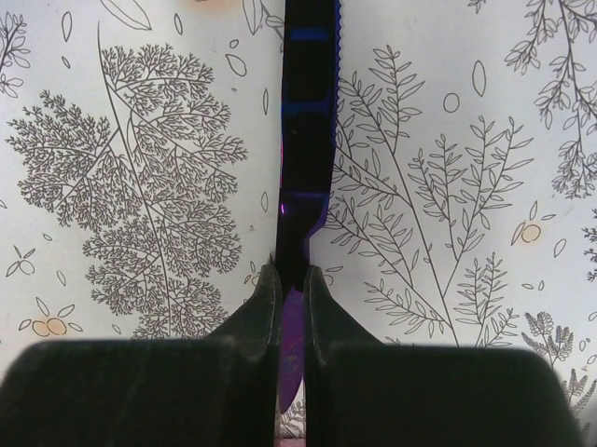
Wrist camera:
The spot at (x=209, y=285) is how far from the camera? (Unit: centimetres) 15.7 centimetres
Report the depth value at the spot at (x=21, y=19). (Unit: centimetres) 11.9 centimetres
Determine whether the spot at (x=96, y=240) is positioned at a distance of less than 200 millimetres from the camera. Yes
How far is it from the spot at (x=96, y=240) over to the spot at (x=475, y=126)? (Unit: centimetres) 15.3 centimetres
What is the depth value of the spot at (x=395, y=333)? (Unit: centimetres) 16.3 centimetres
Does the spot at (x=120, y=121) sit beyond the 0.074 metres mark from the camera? Yes
